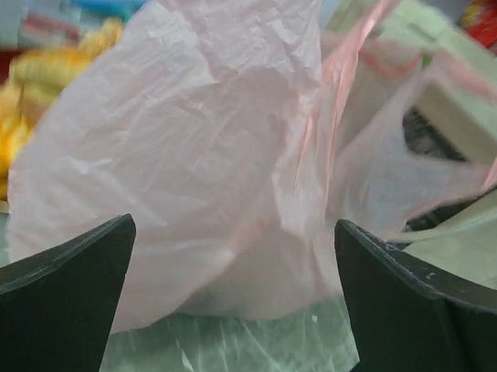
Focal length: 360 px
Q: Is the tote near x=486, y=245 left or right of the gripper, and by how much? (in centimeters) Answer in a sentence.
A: The left/right displacement of the tote near x=486, y=245 relative to the tool tip is 27.7 cm right.
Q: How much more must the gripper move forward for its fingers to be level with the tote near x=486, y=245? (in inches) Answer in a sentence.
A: Projected onto the approach axis, the distance from the fingertips to the tote near x=486, y=245 comes to 4.9 in.
